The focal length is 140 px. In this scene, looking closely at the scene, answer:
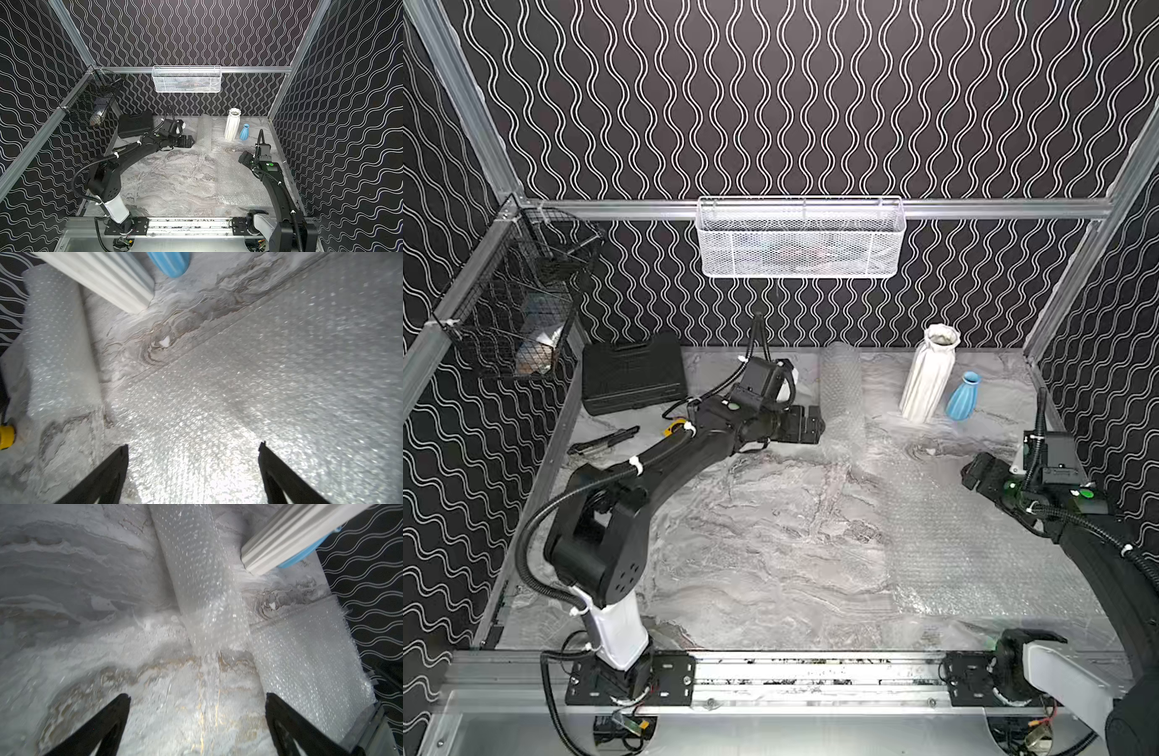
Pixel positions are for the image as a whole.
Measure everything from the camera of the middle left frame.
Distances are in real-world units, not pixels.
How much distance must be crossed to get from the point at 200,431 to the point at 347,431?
0.569ft

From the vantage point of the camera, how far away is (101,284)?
0.658ft

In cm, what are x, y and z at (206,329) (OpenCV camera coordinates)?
(1.7, -6.9, 22.6)

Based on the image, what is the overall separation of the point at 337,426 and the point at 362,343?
0.092m

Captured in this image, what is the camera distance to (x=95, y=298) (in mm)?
329

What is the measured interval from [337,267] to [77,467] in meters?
0.542

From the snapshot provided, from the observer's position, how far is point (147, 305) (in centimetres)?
27.0

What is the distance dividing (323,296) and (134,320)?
0.990ft

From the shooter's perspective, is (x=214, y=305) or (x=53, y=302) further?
(x=53, y=302)

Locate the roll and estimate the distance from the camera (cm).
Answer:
[57,339], 25.8 cm

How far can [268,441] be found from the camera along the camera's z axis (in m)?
0.182

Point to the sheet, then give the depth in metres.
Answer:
(262, 372), 0.192 metres

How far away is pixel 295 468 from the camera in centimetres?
17.0

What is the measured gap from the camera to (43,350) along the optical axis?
0.248 meters

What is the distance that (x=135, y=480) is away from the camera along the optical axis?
250mm

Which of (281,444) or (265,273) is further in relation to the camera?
(265,273)

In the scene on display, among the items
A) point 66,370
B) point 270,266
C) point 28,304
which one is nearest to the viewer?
point 270,266

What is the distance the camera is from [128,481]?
0.255 m

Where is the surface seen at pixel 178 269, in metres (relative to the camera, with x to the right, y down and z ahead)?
(-0.028, -0.161, 0.230)
